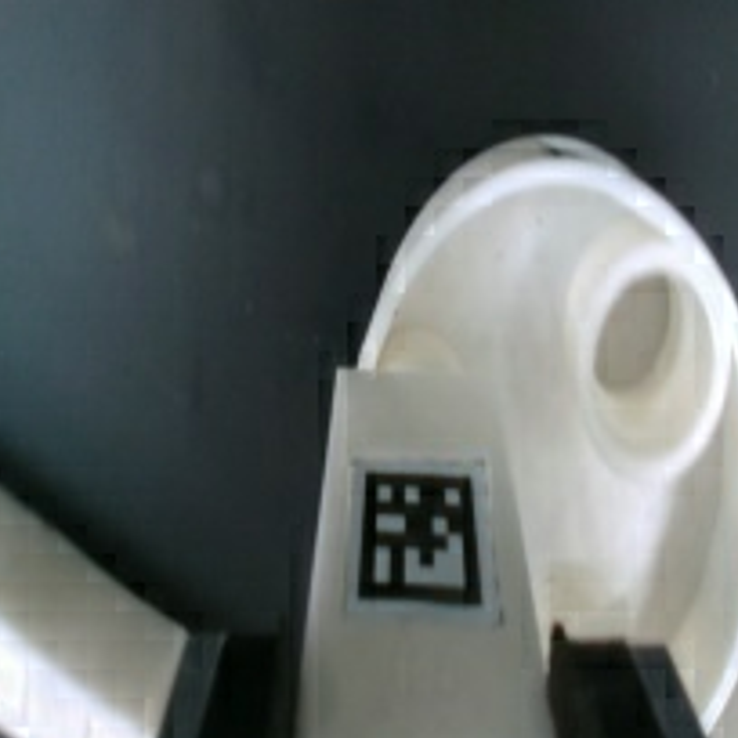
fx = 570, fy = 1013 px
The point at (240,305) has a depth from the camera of 0.176 meters.
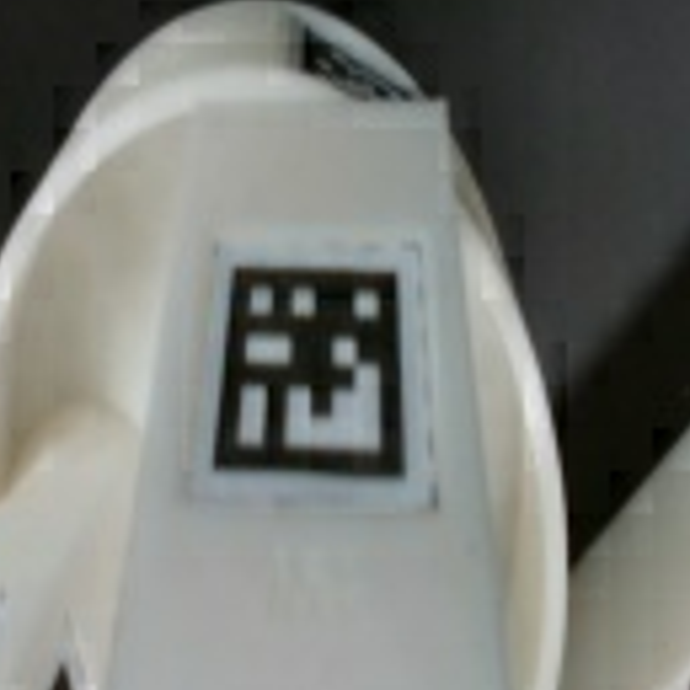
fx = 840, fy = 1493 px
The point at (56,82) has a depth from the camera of 0.151 meters.
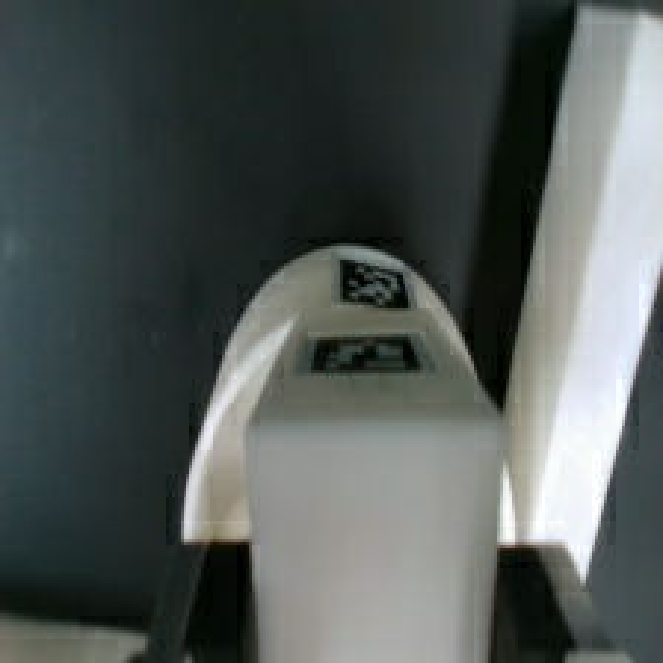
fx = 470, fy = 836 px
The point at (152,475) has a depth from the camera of 0.168 meters.
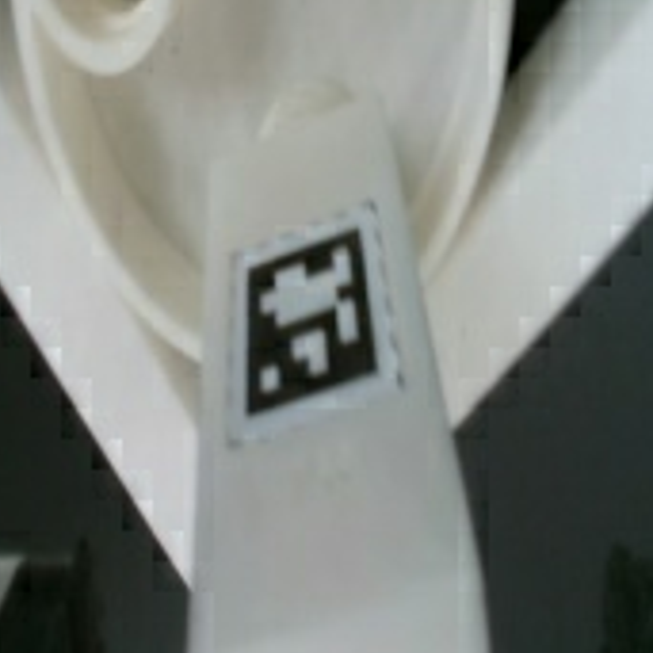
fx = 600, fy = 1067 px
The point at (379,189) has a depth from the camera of 0.104 meters.
